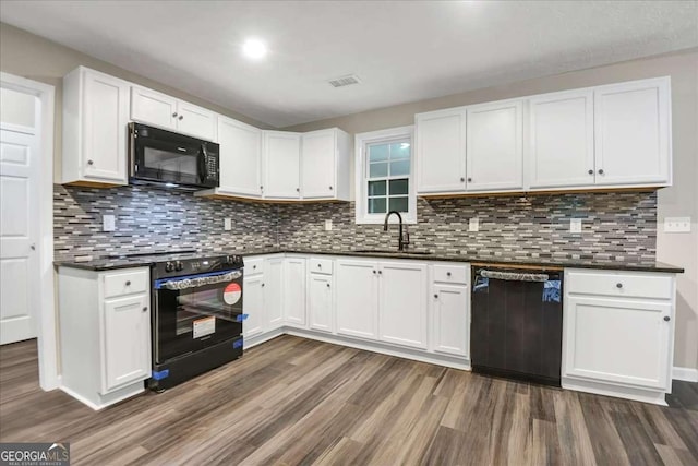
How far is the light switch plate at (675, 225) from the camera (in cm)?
248.0
